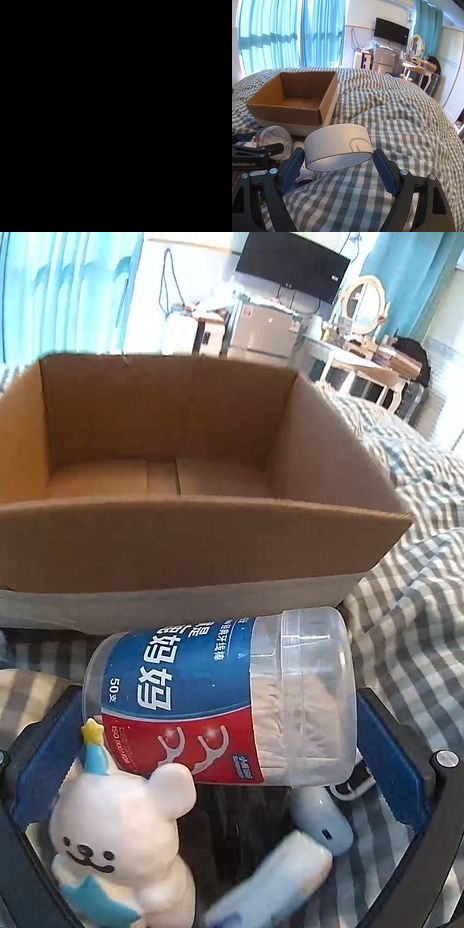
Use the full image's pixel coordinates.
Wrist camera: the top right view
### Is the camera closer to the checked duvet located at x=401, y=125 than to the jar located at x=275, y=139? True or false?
false

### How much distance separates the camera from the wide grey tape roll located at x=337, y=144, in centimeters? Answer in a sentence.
The distance from the camera to the wide grey tape roll located at x=337, y=144 is 8.8 cm.

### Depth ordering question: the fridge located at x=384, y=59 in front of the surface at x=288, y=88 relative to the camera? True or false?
false

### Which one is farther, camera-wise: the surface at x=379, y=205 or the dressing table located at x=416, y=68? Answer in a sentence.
When the surface at x=379, y=205 and the dressing table located at x=416, y=68 are compared by camera distance, the farther is the dressing table located at x=416, y=68.

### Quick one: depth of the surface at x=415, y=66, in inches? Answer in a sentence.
The distance between the lens and the surface at x=415, y=66 is 46.2 in.

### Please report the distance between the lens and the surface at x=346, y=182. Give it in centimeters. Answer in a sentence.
Measured from the camera, the surface at x=346, y=182 is 12.9 cm away.

